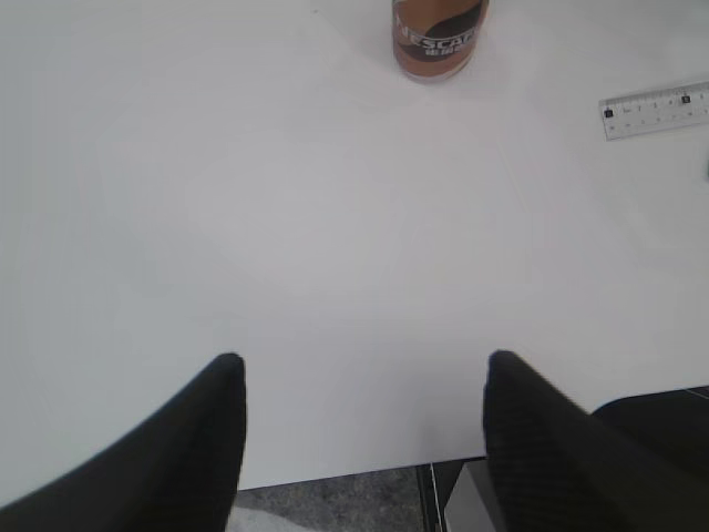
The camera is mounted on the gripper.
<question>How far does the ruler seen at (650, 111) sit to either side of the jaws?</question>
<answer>About 19.9 cm to the right, I think.</answer>
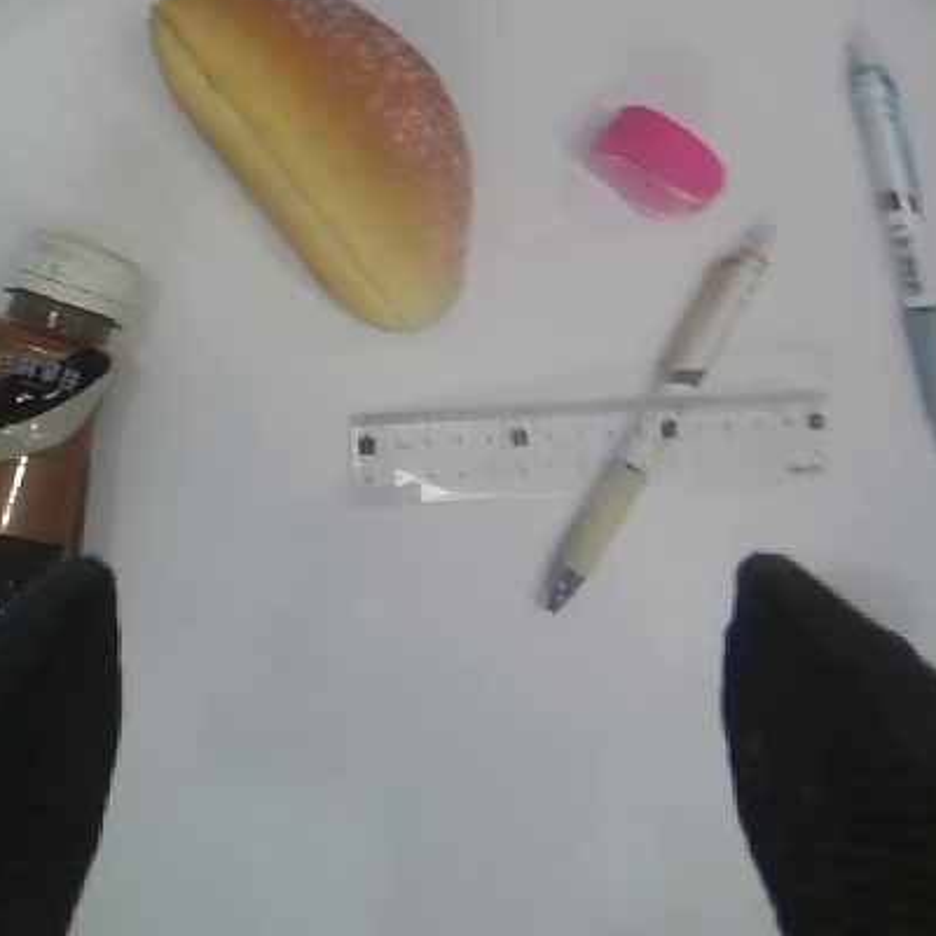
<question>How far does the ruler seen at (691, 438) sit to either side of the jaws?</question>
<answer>About 9.3 cm to the right, I think.</answer>
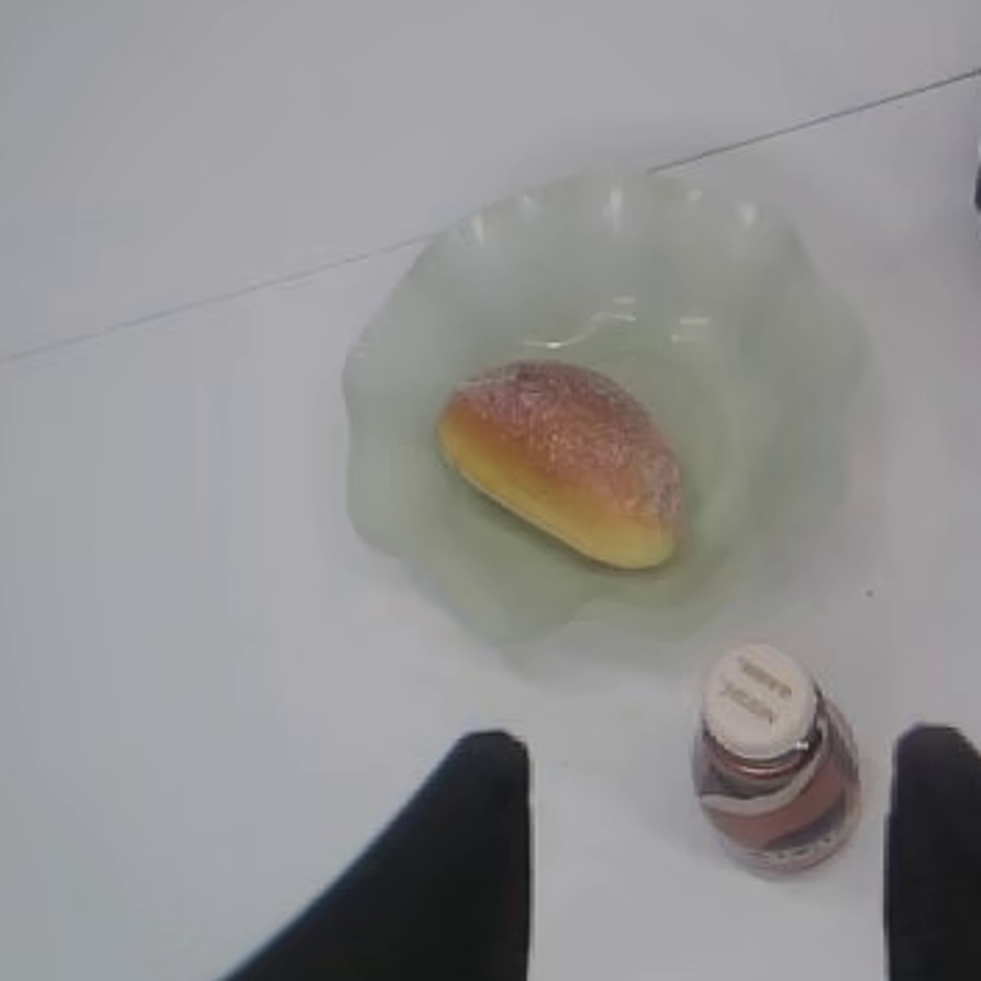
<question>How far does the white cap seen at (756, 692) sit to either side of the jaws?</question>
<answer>About 1.7 cm to the right, I think.</answer>
